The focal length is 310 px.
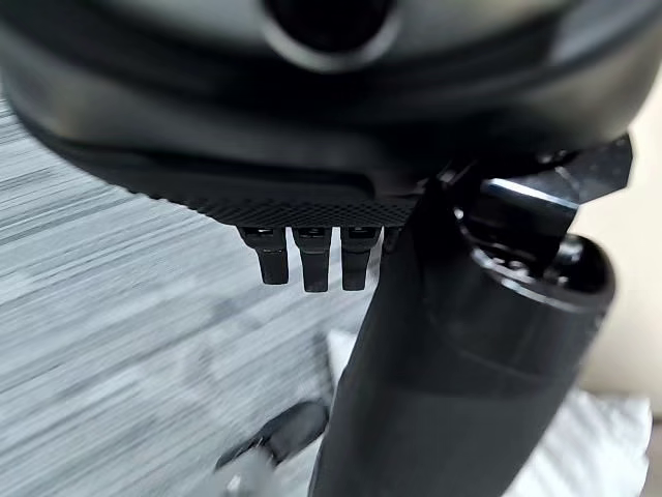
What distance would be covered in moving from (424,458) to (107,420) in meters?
0.670

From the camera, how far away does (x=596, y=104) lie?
0.047 meters

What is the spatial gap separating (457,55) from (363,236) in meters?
0.091

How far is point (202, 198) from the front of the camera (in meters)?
0.072

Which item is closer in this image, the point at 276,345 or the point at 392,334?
the point at 392,334

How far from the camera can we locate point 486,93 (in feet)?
0.143

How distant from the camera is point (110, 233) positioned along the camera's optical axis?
1.892ft

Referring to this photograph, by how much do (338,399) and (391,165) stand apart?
0.214 ft

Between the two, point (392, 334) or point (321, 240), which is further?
point (321, 240)

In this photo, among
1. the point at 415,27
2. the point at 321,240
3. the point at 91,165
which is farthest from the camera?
the point at 321,240

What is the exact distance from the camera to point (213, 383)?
23.02 inches

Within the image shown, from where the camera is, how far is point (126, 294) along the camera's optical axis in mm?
571

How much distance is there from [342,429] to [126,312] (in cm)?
62.3

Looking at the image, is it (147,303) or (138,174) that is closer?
(138,174)

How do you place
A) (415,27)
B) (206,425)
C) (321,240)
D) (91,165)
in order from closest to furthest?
(415,27), (91,165), (321,240), (206,425)

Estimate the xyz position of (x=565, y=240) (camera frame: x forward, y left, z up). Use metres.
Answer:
(0.058, -0.040, 0.004)

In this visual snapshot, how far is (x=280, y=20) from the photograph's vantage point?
3.8 centimetres

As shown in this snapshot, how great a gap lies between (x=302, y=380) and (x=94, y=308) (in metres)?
0.398

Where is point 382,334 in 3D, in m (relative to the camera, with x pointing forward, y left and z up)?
(0.067, -0.008, -0.016)

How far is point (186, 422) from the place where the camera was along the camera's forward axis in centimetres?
56.2

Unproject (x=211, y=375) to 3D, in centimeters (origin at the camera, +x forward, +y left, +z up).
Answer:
(58.5, 25.1, -21.3)

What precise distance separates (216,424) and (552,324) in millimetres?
657

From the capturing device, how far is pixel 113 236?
0.577 metres
